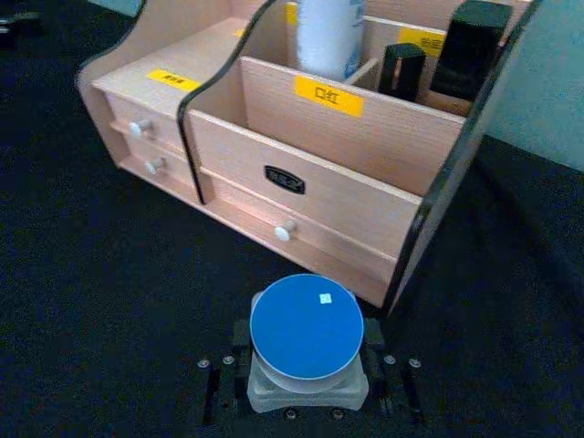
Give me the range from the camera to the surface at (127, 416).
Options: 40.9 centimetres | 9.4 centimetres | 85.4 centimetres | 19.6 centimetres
19.6 centimetres
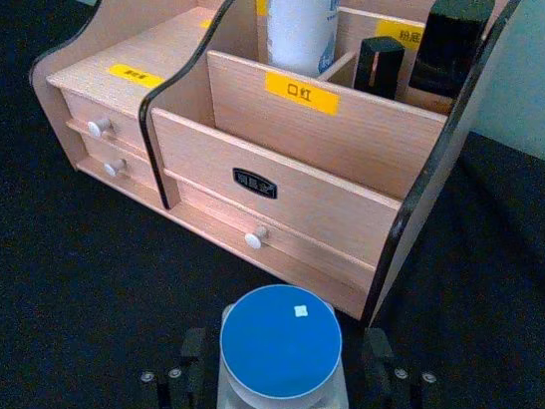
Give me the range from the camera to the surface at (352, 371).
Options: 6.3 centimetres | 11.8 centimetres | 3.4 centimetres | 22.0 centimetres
22.0 centimetres
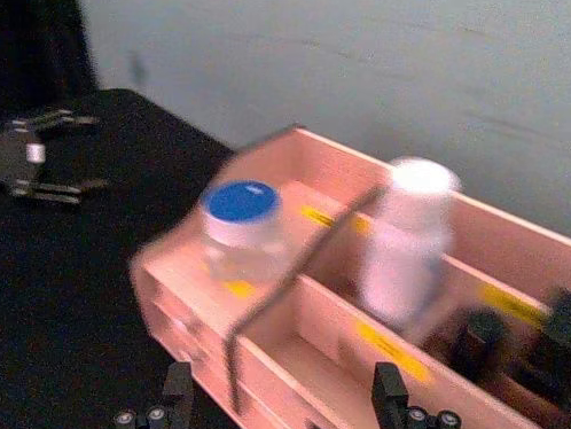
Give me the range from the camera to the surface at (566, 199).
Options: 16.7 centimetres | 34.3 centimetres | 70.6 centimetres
34.3 centimetres
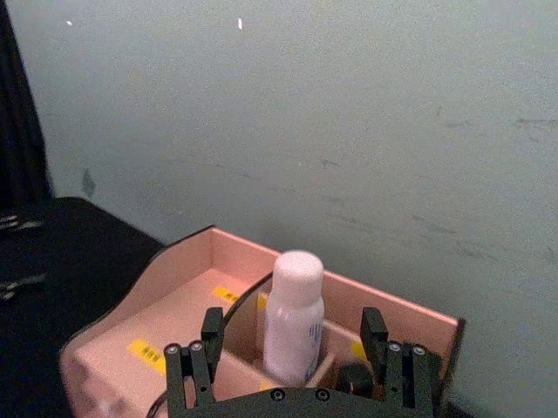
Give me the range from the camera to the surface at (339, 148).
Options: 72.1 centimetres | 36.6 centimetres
36.6 centimetres
